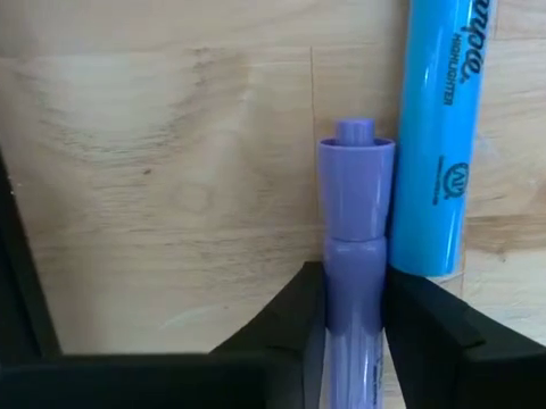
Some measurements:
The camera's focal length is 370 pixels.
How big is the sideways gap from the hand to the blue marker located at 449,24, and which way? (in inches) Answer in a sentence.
For the fingers to line up with the blue marker located at 449,24, the hand should shift 0.6 inches to the right.

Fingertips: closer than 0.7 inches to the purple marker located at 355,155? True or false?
false

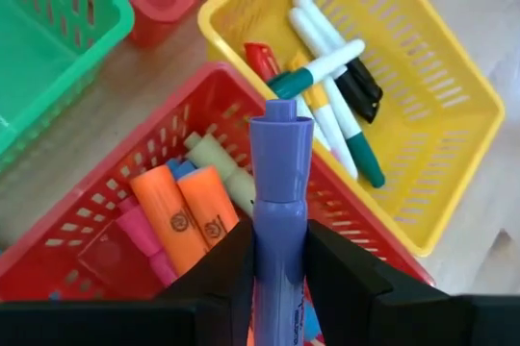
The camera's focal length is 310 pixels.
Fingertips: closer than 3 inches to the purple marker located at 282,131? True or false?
true

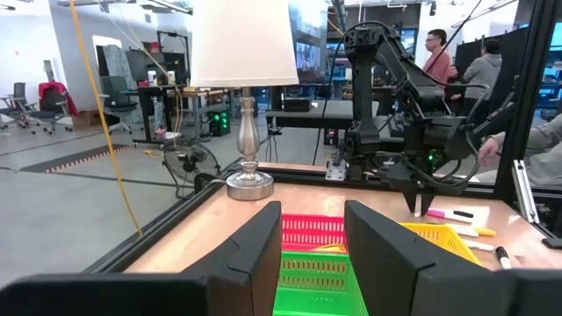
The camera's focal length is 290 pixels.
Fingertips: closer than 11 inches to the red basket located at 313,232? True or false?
false

